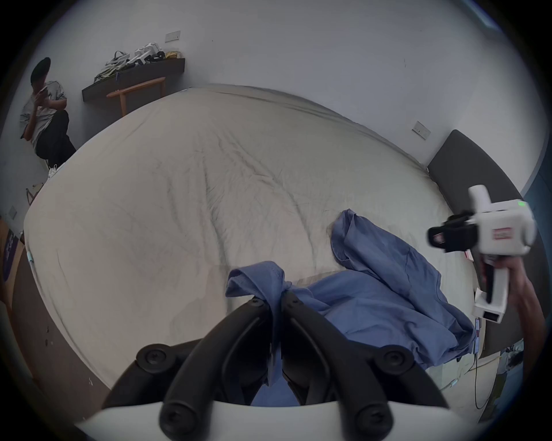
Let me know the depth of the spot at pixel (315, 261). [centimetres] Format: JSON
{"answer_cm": 25.1}
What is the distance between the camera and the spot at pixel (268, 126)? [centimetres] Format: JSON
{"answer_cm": 51.3}
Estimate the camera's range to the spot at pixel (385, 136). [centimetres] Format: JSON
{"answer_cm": 97.5}
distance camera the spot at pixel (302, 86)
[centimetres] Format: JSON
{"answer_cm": 87.4}
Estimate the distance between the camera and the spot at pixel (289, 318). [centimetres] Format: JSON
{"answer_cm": 7.8}
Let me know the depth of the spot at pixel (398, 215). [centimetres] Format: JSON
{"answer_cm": 39.2}
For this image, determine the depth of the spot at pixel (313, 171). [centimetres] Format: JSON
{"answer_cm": 39.9}
